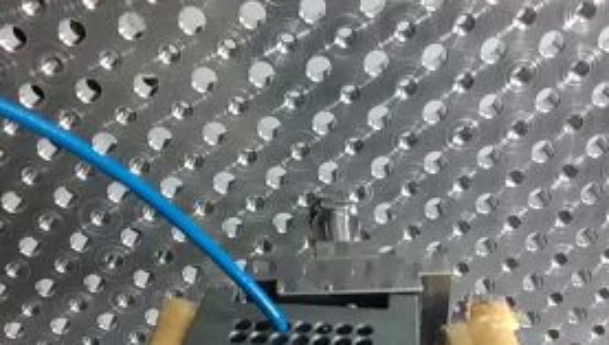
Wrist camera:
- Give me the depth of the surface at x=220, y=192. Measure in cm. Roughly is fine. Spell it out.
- twenty-five centimetres
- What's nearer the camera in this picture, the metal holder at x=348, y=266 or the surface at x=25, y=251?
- the metal holder at x=348, y=266
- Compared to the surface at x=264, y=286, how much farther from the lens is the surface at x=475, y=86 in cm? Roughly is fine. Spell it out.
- eleven centimetres
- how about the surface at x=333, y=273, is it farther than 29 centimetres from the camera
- no
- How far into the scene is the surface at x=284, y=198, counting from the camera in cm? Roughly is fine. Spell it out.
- twenty-five centimetres
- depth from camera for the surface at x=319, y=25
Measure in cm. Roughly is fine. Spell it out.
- twenty-three centimetres
